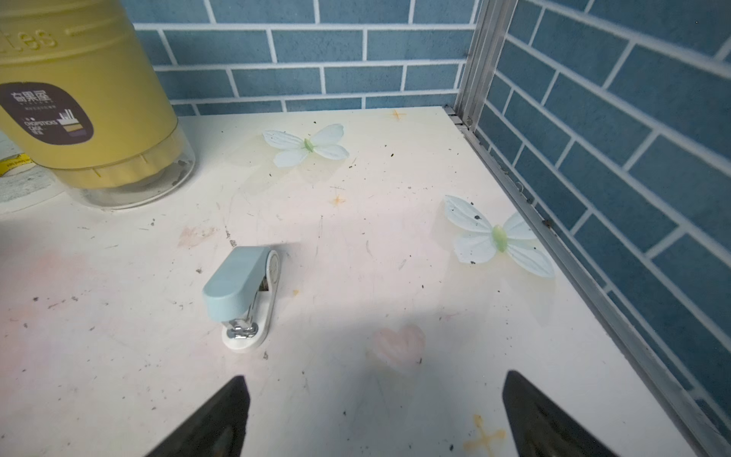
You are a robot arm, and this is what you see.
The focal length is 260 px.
approach-axis distance from fingertips to the stapler	0.053 meters
the stapler left/right from fingers	0.074 meters to the left
